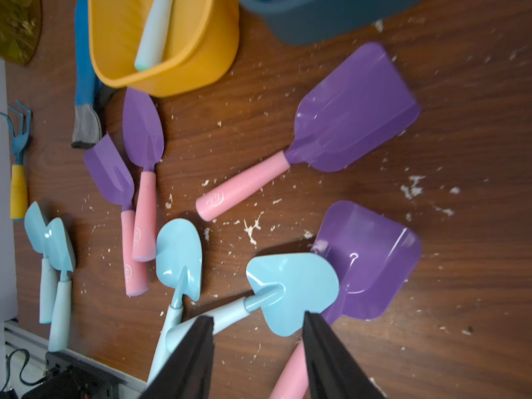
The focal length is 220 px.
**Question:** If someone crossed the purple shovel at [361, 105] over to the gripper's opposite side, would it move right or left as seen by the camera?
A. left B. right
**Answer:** A

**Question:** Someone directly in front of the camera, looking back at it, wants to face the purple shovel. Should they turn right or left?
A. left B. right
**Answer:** A

